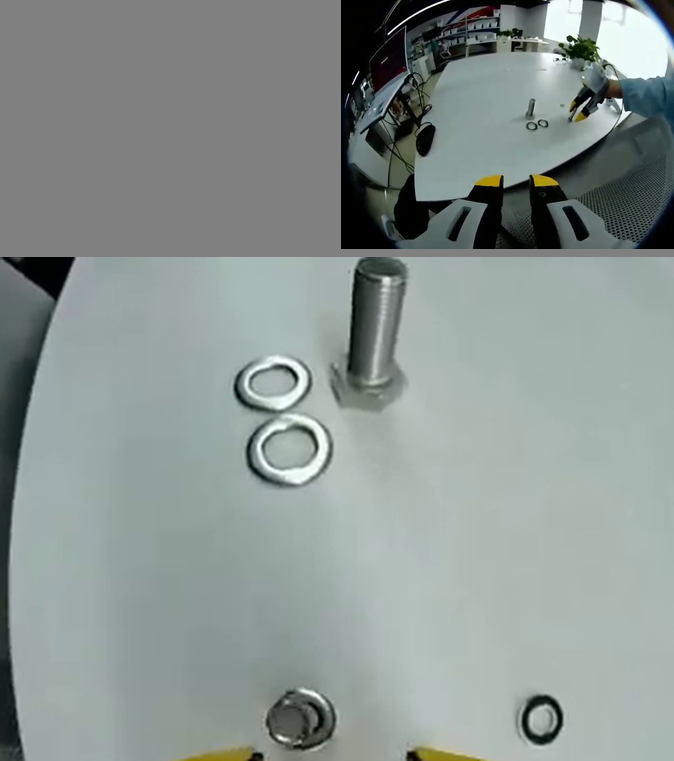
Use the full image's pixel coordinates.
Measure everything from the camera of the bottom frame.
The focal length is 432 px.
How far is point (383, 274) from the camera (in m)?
0.12
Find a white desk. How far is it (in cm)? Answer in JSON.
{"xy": [650, 483], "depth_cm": 17.0}
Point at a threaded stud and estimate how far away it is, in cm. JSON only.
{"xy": [377, 327], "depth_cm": 14.4}
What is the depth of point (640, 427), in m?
0.18
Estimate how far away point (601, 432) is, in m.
0.18
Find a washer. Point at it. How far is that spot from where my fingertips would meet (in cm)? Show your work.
Where the fingertips would meet: pixel (353, 743), depth ≈ 12.8 cm
Washer: pixel (298, 719), depth ≈ 13.8 cm
Forward = object depth - fingertip depth = 13.8 - 12.8 = 1.0 cm
Right of the fingertips ≈ -1.8 cm
Down from the fingertips ≈ -0.5 cm
Distance = √(forward² + right² + down²) = √(1.0² + (-1.8)² + (-0.5)²) = 2.1 cm
